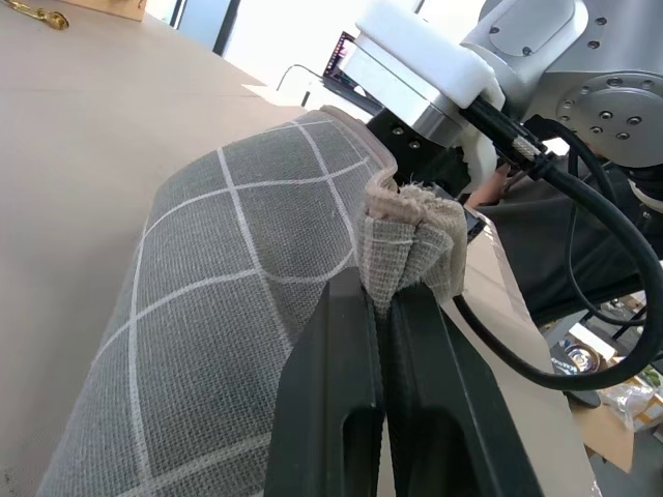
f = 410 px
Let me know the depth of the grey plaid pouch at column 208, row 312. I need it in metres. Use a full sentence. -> The camera is separated from the grey plaid pouch at column 208, row 312 by 0.099 metres.
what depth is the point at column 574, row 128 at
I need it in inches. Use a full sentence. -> The range from the camera to the point at column 574, row 128 is 8.5 inches.
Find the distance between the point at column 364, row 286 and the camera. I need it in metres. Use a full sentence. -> From the lens, the point at column 364, row 286 is about 0.079 metres away.
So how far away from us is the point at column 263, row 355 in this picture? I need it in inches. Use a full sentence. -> From where the picture was taken, the point at column 263, row 355 is about 3.7 inches away.
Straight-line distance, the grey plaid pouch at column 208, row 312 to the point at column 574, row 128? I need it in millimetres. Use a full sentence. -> The distance separating the grey plaid pouch at column 208, row 312 and the point at column 574, row 128 is roughly 214 millimetres.
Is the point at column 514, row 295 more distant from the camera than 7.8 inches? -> yes
